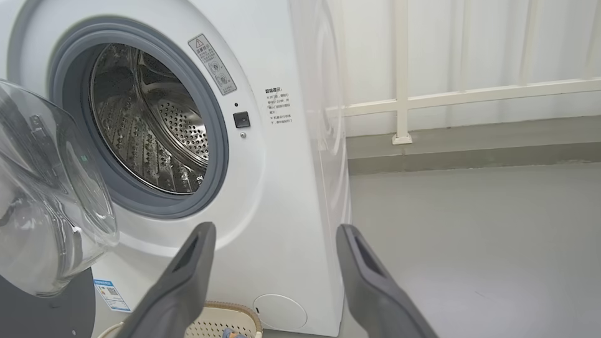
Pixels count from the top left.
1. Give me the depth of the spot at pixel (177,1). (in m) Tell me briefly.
In this image, the depth of the spot at pixel (177,1) is roughly 0.360 m.
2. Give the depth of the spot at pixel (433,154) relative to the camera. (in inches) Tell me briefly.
The distance between the lens and the spot at pixel (433,154) is 45.5 in.
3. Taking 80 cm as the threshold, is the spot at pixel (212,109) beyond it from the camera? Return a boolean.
false
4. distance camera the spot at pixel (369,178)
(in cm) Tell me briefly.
Looking through the camera, the spot at pixel (369,178) is about 119.7 cm away.
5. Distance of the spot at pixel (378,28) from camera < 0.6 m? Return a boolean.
false
